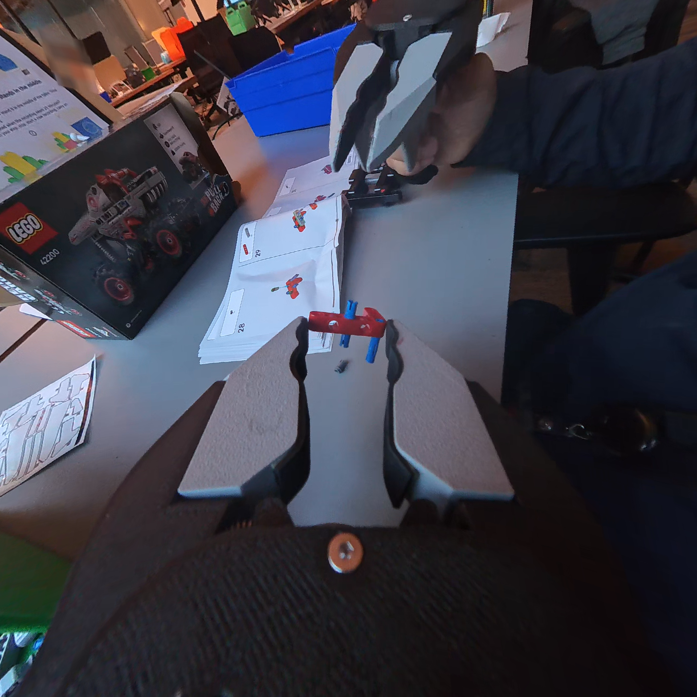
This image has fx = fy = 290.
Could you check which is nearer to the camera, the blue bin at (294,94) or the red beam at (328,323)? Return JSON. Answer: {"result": "red beam"}
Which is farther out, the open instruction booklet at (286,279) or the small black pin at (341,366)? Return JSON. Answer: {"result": "open instruction booklet"}
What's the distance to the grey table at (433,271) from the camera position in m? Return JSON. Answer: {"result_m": 0.246}
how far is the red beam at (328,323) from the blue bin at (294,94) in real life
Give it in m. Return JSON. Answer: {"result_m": 0.621}
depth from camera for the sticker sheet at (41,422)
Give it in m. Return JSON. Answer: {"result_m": 0.281}
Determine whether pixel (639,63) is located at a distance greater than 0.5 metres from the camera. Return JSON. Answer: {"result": false}
